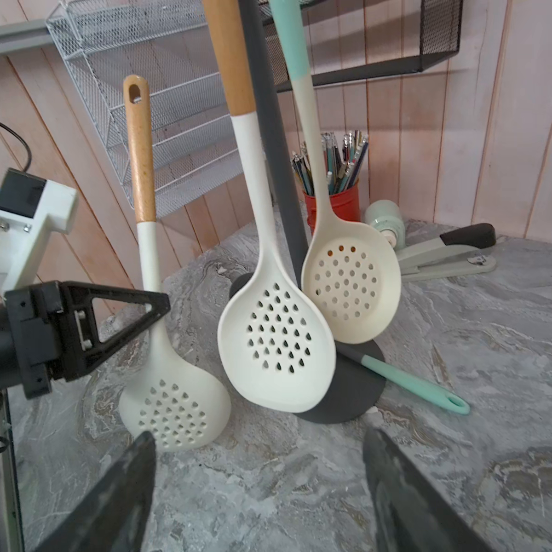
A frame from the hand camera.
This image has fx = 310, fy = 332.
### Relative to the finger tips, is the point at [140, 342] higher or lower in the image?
Higher

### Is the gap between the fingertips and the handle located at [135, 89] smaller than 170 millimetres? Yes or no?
No

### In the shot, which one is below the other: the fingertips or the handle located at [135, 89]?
The fingertips

